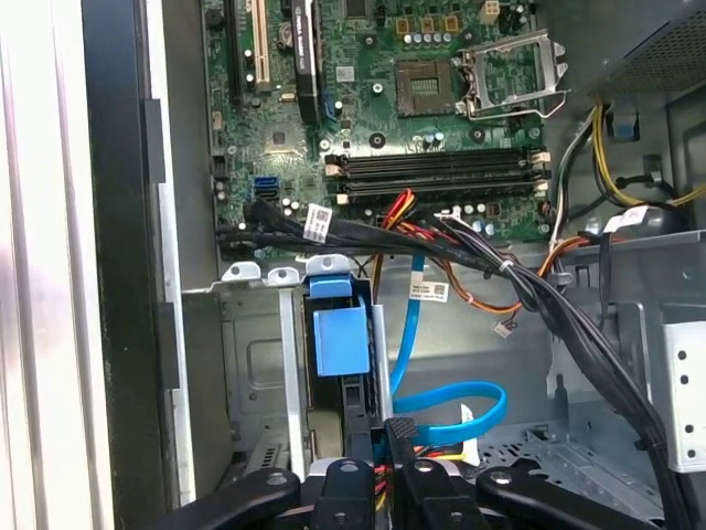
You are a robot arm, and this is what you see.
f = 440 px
Q: Between point <629, 61> and point <507, 165>, which is at greater depth?
a: point <629, 61>
b: point <507, 165>
A: b
Q: Who is nearer to the camera, point <73, 240> or the blue-framed disk seen at <340, 343>?
a: the blue-framed disk seen at <340, 343>
b: point <73, 240>
A: a
Q: What's the camera depth reading for point <669, 195>?
a: 13in
b: 21in
A: a
Q: Give me the depth of point <293, 175>.
a: 6in
b: 27in
c: 12in
A: c
